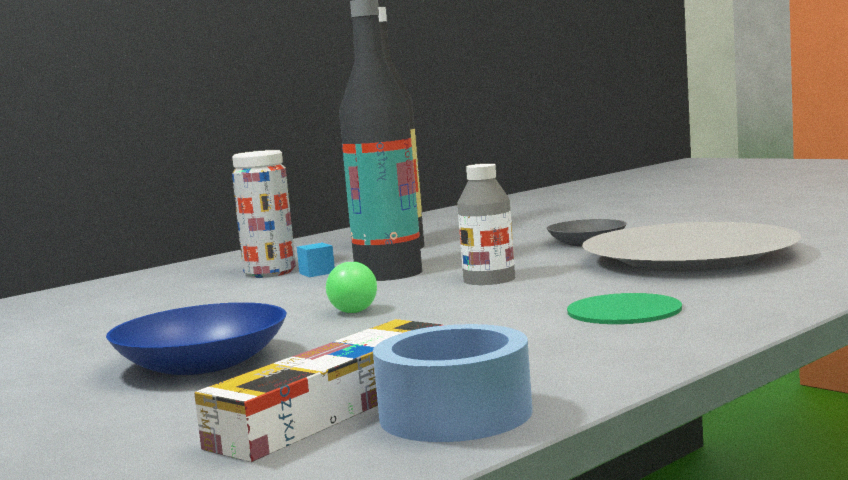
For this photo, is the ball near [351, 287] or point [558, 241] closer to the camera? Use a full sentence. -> Of point [558, 241] and the ball near [351, 287], the one nearer the lens is the ball near [351, 287].
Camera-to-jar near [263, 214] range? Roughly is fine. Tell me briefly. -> The jar near [263, 214] is at a depth of 121 centimeters.
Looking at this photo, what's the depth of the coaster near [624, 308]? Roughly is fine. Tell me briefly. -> The camera depth at the coaster near [624, 308] is 92 centimeters.
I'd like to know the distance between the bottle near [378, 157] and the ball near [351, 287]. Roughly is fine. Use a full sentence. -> distance from the bottle near [378, 157] to the ball near [351, 287] is roughly 20 centimeters
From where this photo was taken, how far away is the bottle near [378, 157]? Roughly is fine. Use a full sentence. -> Along the camera's viewing axis, the bottle near [378, 157] is 113 centimeters out.
